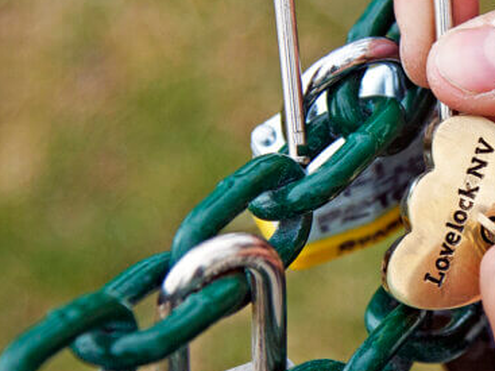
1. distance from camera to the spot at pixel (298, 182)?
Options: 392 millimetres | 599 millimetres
392 millimetres
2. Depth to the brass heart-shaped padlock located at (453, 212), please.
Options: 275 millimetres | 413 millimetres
413 millimetres
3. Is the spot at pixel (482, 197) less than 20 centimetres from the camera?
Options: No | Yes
No
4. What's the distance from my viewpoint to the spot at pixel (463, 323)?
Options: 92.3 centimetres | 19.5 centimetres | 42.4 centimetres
42.4 centimetres
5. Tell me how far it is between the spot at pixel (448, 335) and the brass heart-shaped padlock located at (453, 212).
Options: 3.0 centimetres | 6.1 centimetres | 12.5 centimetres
3.0 centimetres
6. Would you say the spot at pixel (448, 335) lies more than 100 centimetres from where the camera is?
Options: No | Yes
No
